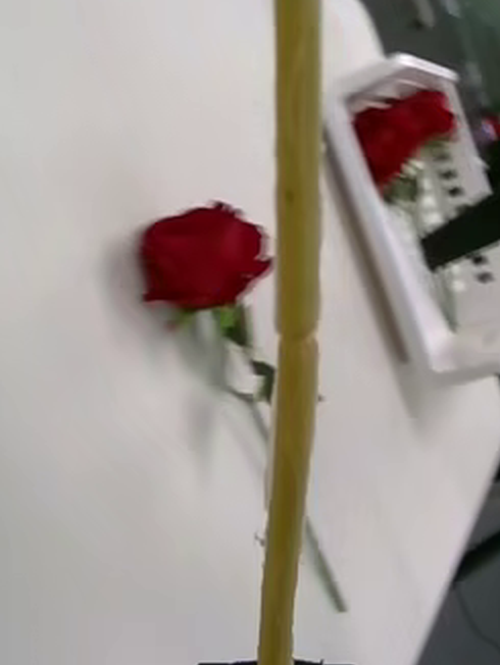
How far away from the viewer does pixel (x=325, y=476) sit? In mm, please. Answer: 671 millimetres
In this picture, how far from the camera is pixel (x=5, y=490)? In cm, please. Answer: 38.9 centimetres
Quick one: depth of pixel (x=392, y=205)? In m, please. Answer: 0.987 metres
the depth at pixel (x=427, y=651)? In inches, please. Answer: 100.4 inches
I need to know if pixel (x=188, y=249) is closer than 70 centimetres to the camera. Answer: yes
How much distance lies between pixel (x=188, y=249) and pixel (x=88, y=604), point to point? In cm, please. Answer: 21.8 centimetres
